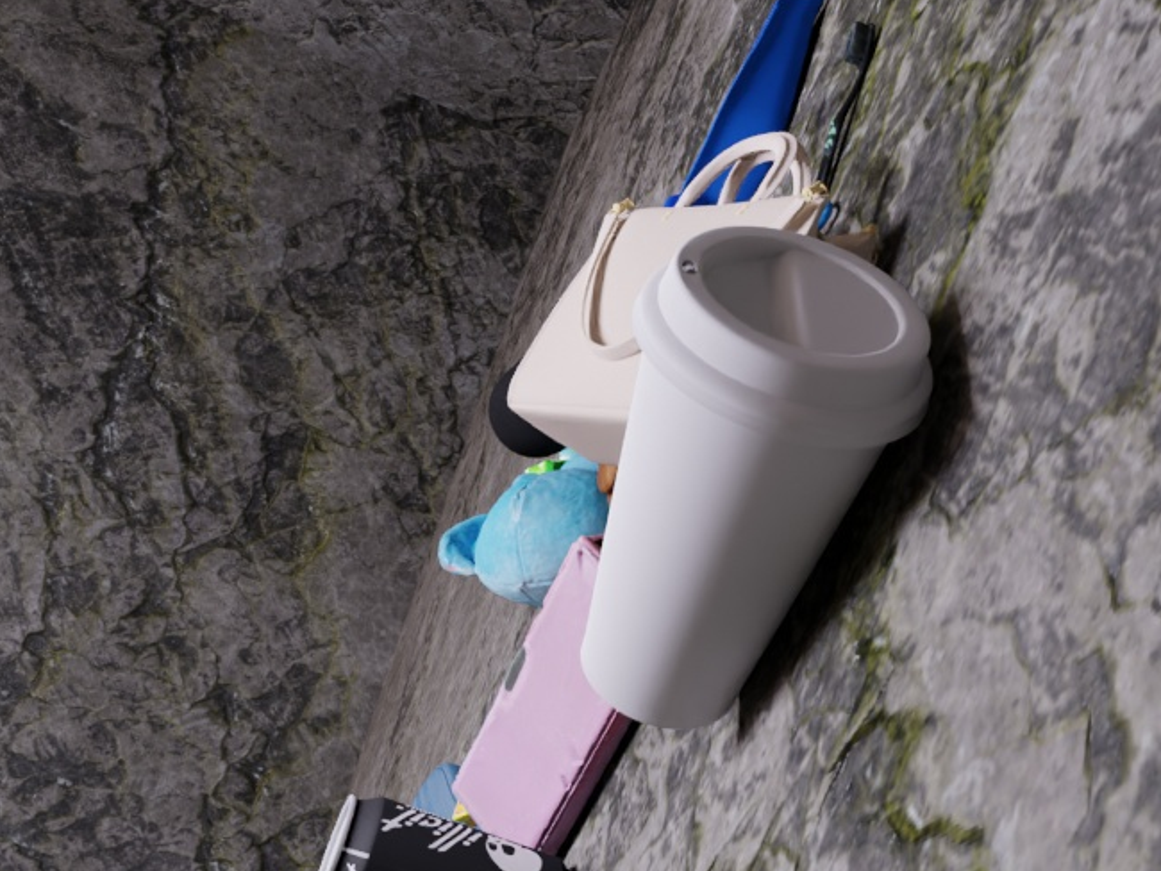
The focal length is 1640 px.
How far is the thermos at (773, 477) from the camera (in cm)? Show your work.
Edges: (875, 265), (593, 689)
True span across the line of sight: about 23.3 cm
Span in pixels = sqrt((875 - 593)^2 + (689 - 265)^2) = 509 px
Depth = focal length * true span / span in pixels = 1640 * 23.3 / 509 = 75.1 cm
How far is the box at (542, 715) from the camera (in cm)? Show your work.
Edges: (597, 537), (458, 818)
True span across the line of sight: about 19.9 cm
Span in pixels = sqrt((597 - 458)^2 + (818 - 537)^2) = 313 px
Depth = focal length * true span / span in pixels = 1640 * 19.9 / 313 = 104.3 cm
